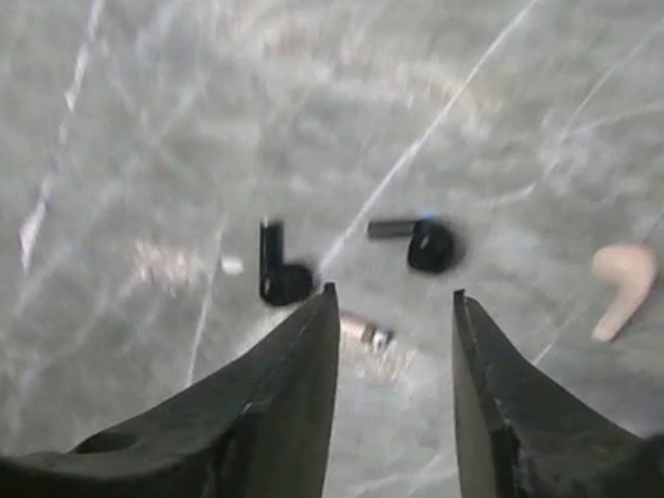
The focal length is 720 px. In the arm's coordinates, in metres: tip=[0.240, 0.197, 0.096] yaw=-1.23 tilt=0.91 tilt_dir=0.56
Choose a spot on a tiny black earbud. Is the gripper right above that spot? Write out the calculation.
Tiny black earbud: pixel (434, 248)
Going straight down, the gripper lands at: (477, 282)
Offset right in the image ≈ -0.012 m
Offset up in the image ≈ 0.012 m
Image right, in the arm's axes = (cos(yaw), sin(yaw)) = (cos(-1.23), sin(-1.23)) = (0.334, -0.942)
Image up, in the arm's axes = (-sin(yaw), cos(yaw)) = (0.942, 0.334)
Move = offset right × image right + offset up × image up = -0.012 × (0.334, -0.942) + 0.012 × (0.942, 0.334) = (0.007, 0.015) m
Target = tip + move = (0.240, 0.197) + (0.007, 0.015) = (0.247, 0.212) m
Distance to move = √(0.007² + 0.015²) = 0.017 m
Lined up (within 0.02 m)? 0.017 < 0.02, so yes
